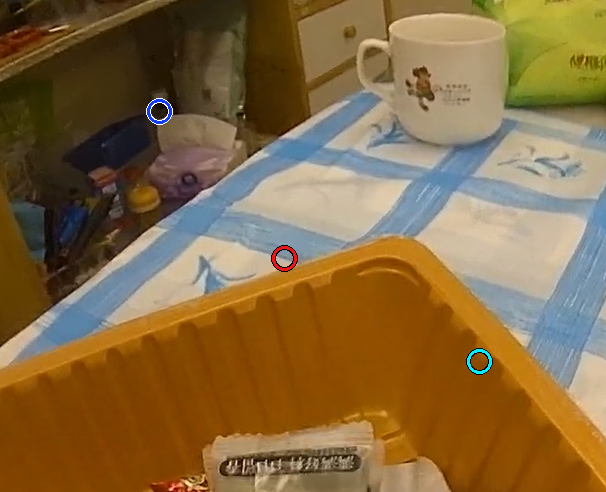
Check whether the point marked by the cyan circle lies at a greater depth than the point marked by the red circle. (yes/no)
no
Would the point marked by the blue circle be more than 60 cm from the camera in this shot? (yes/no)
yes
